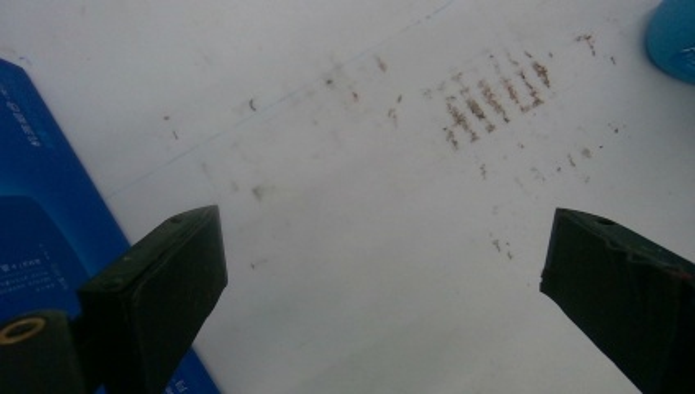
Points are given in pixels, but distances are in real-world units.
From pixel (x=330, y=164), how far is pixel (x=115, y=104)?
Answer: About 0.129 m apart.
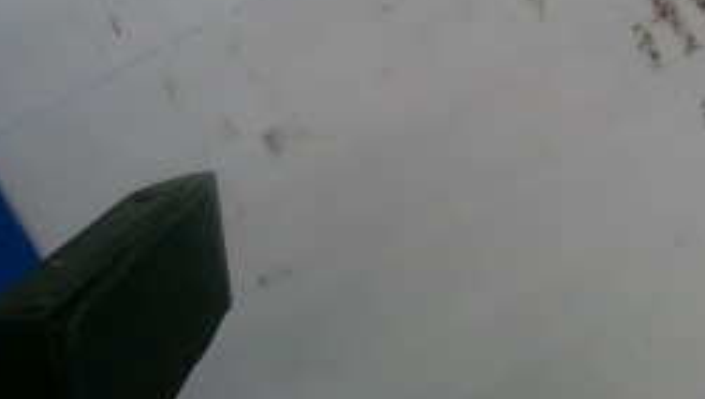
From pixel (x=77, y=330), how far is pixel (x=667, y=262)?
Answer: About 0.169 m apart.
